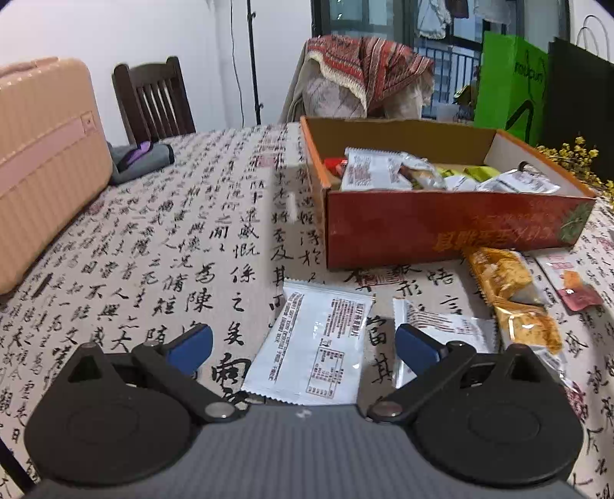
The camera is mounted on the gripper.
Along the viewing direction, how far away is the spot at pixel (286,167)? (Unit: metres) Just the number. 0.393
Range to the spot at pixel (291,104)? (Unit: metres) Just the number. 1.074
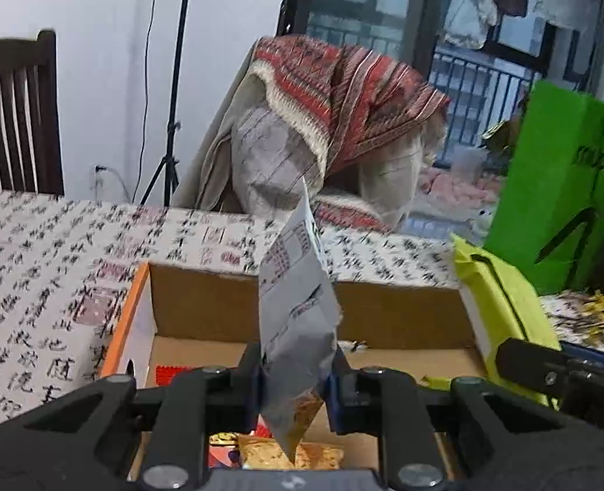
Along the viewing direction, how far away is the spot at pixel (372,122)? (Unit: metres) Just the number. 1.043
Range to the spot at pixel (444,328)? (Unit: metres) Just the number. 0.384
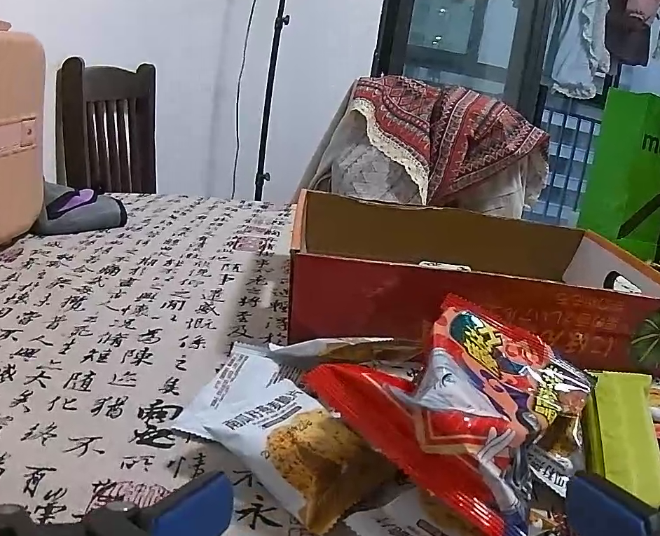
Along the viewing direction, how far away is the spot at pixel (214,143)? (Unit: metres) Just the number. 1.933
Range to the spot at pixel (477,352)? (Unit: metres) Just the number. 0.252
